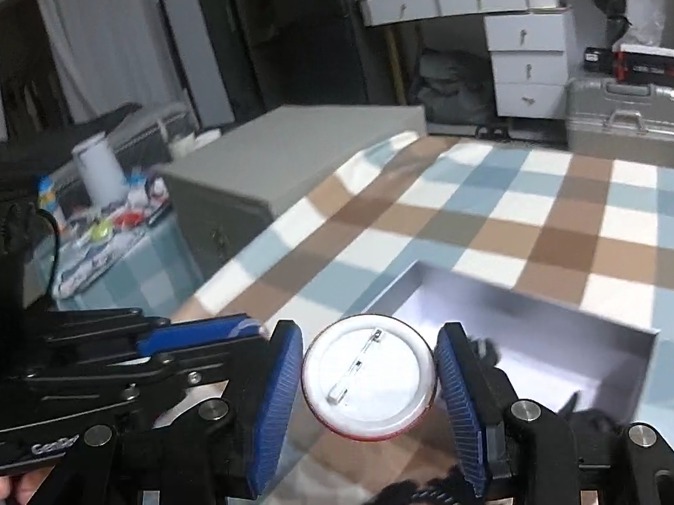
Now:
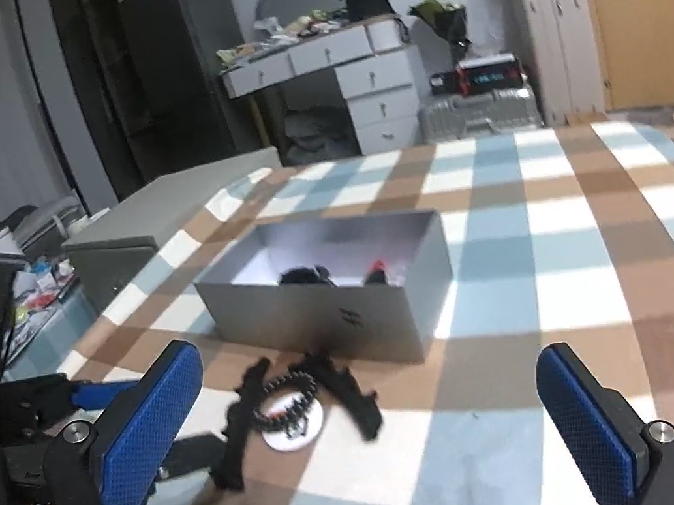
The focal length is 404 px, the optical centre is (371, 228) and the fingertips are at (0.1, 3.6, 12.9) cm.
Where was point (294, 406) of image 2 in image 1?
out of view
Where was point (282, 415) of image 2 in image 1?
out of view
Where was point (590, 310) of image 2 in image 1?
out of view
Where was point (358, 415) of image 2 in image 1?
out of view
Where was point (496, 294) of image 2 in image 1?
out of view
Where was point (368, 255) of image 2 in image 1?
[553, 346]
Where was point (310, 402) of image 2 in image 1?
out of view
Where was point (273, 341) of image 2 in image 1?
[417, 427]
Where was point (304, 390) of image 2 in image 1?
out of view
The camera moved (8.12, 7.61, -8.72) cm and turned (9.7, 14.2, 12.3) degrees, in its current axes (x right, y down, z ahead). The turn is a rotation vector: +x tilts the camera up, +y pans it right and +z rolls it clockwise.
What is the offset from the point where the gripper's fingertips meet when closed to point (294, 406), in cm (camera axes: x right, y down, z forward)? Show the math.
Match in image 1: out of view, so can't triangulate
Depth by eye ≈ 22.7 cm
Right of the camera ≈ -4.7 cm
Down from the camera ≈ 10.9 cm
From the fingertips = (right, down, depth) - fingertips = (-4.7, 10.9, 22.7) - (0.1, 3.6, 12.9) = (-4.8, 7.3, 9.8) cm
Between the fingers? no
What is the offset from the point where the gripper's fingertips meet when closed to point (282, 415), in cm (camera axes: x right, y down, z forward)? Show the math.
Match in image 1: out of view, so can't triangulate
Depth by eye ≈ 22.3 cm
Right of the camera ≈ -5.4 cm
Down from the camera ≈ 11.4 cm
From the fingertips = (right, down, depth) - fingertips = (-5.4, 11.4, 22.3) - (0.1, 3.6, 12.9) = (-5.5, 7.8, 9.4) cm
Between the fingers? no
